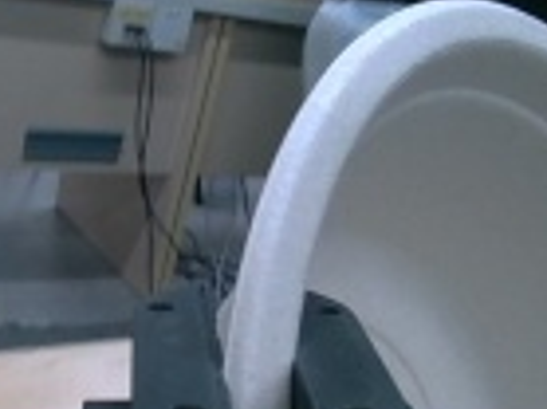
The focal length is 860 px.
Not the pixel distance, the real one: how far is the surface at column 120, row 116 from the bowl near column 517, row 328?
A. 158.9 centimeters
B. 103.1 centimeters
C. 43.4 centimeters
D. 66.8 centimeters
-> A
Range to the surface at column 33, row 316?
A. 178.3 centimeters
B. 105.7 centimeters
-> A
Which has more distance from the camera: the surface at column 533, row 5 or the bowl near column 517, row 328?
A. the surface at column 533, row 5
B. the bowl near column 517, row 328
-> A
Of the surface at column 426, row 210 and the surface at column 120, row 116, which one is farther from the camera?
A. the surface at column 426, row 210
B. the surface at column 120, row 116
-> B
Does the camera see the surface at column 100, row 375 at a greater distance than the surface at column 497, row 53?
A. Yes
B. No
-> A
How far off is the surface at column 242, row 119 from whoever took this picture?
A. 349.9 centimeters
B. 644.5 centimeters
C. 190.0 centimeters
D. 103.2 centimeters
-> C
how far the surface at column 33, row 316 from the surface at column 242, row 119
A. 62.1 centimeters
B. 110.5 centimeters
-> A
